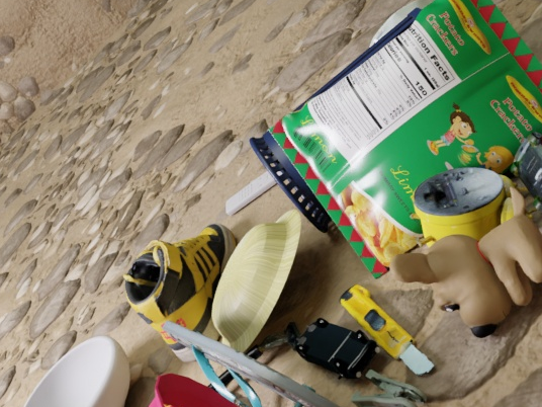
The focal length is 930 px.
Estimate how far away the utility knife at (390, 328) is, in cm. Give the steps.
Opposite edges: (346, 290), (427, 373)
True size across the line of sight: about 11.0 cm
Size in the image = sqrt((427 - 346)^2 + (373 - 290)^2) = 116 px
Depth = focal length * true size / size in the image = 930 * 11.0 / 116 = 88.2 cm
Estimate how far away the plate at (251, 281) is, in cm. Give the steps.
Opposite edges: (292, 210), (224, 344)
True size across the line of sight: about 16.8 cm
Size in the image = sqrt((292 - 224)^2 + (344 - 210)^2) = 150 px
Depth = focal length * true size / size in the image = 930 * 16.8 / 150 = 104.2 cm
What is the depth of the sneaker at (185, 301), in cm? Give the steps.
Opposite edges: (186, 238), (186, 362)
True size across the line of sight: about 15.5 cm
Size in the image = 362 - 238 = 124 px
Depth = focal length * true size / size in the image = 930 * 15.5 / 124 = 116.2 cm
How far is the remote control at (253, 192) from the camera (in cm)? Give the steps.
Opposite edges: (225, 211), (273, 176)
True size across the line of sight: about 8.3 cm
Size in the image = sqrt((273 - 225)^2 + (211 - 176)^2) = 59 px
Depth = focal length * true size / size in the image = 930 * 8.3 / 59 = 130.8 cm
